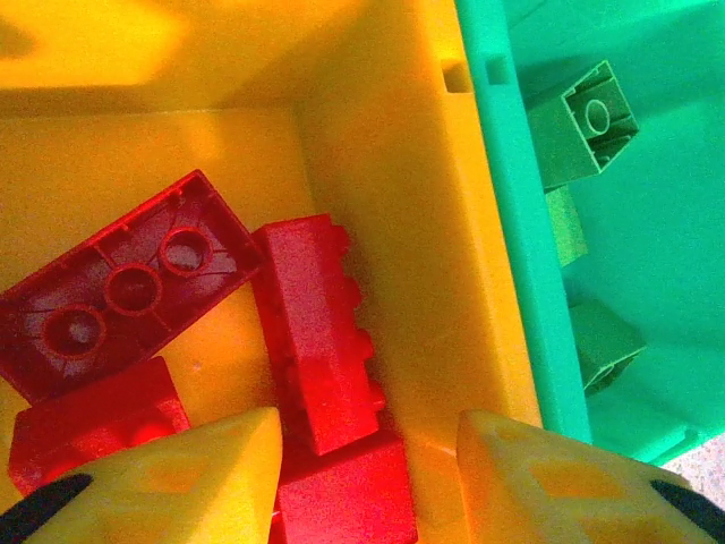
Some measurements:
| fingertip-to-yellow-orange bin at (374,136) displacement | Right 0.0in, up 2.1in, forward 1.8in |
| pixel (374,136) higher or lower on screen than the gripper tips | Higher |
